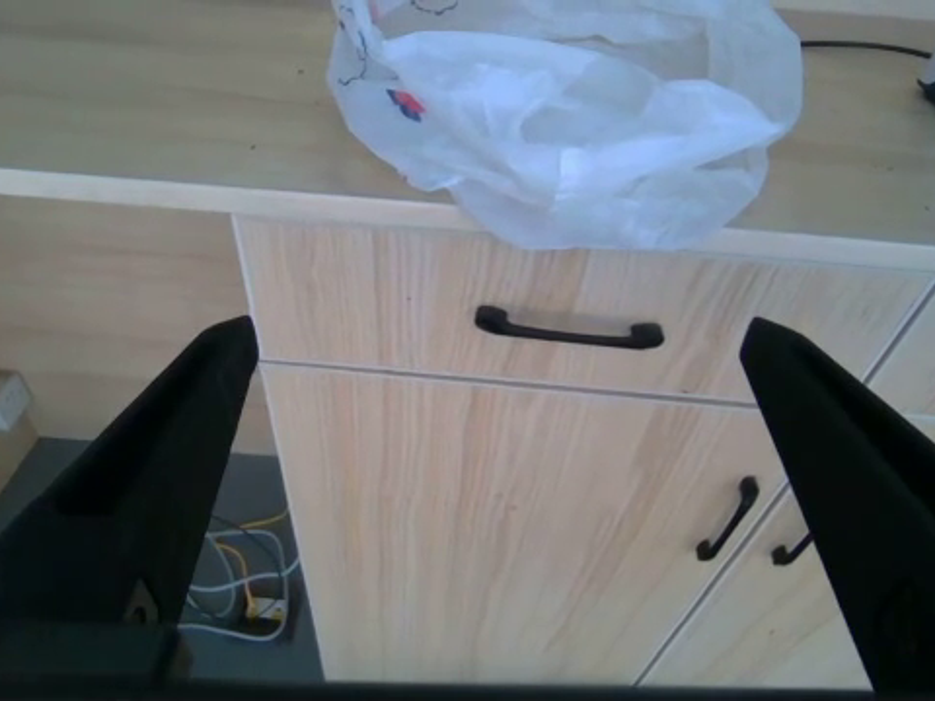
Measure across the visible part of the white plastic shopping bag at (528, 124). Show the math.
True span ≈ 23.8 cm
Edges: (349, 124), (791, 124)
Span in pixels = 791 - 349 = 442 px
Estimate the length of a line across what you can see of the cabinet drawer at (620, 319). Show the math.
True span ≈ 43.4 cm
Edges: (252, 288), (887, 342)
Span in pixels = √((887 - 252)² + (342 - 288)²) = 637 px
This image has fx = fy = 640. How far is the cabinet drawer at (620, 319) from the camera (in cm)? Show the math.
Depth = focal length · true span / span in pixels = 640 · 43.4 / 637 = 43.6 cm
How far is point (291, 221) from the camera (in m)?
0.391
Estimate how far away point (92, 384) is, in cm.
118.3
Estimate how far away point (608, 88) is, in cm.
30.7
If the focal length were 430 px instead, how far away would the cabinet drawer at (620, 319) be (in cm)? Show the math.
Depth = focal length · true span / span in pixels = 430 · 43.4 / 637 = 29.3 cm
